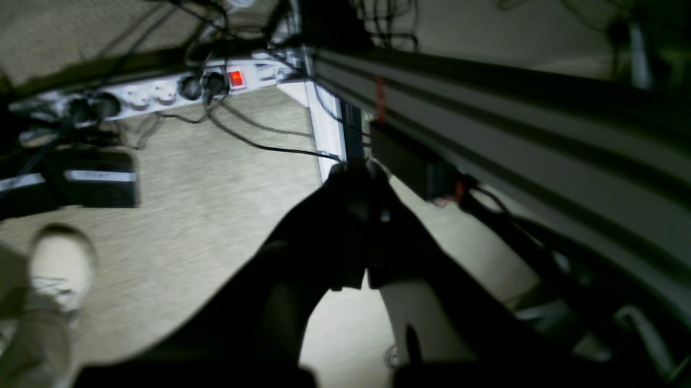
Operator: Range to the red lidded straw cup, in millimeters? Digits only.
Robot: not in view
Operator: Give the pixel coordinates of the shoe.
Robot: x=61, y=267
